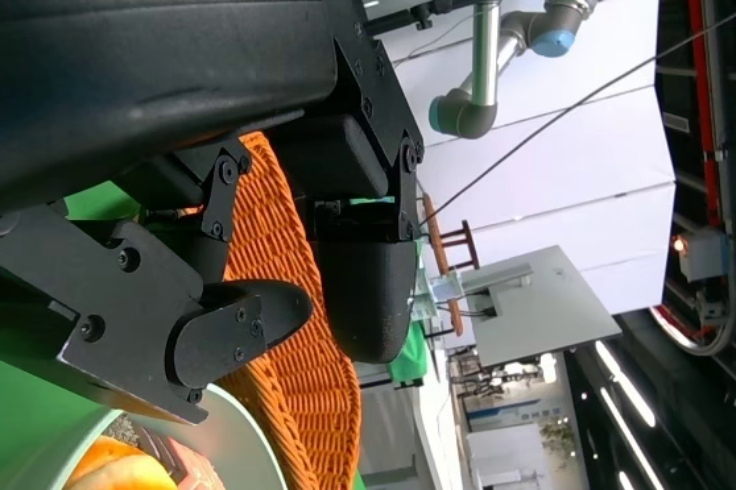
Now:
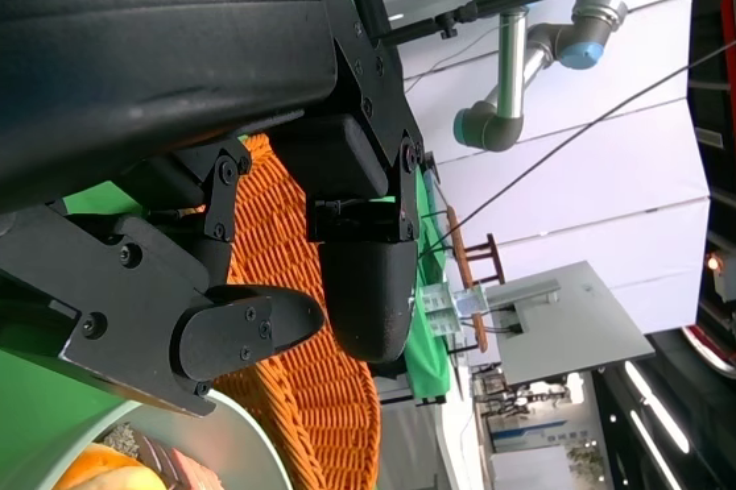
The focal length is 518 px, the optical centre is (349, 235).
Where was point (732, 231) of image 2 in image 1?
[697, 213]
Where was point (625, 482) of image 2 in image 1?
[595, 456]
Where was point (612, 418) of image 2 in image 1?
[583, 395]
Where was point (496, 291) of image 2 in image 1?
[471, 276]
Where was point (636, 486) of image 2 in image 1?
[605, 460]
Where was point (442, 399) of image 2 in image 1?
[419, 382]
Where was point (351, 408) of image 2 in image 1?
[333, 394]
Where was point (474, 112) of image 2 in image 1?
[449, 100]
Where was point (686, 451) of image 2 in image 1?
[652, 424]
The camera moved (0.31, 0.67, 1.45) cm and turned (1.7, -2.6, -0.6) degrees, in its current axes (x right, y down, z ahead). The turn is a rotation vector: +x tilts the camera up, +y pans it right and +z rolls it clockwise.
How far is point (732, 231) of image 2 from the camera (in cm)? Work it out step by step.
Match in image 1: (697, 213)
Lens distortion: small
Corrected for the turn = (697, 213) rotated by (-1.7, 2.6, 0.6) degrees = (732, 232)
Parallax in y = 232 - 231 = 1 px, too small to triangulate
Estimated depth ~ 381.6 cm
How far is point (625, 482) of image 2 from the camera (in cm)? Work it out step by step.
Match in image 1: (595, 456)
Lens distortion: small
Corrected for the turn = (595, 456) rotated by (-1.7, 2.6, 0.6) degrees = (626, 483)
Parallax in x = 626 - 625 = 1 px, too small to triangulate
Estimated depth ~ 461.1 cm
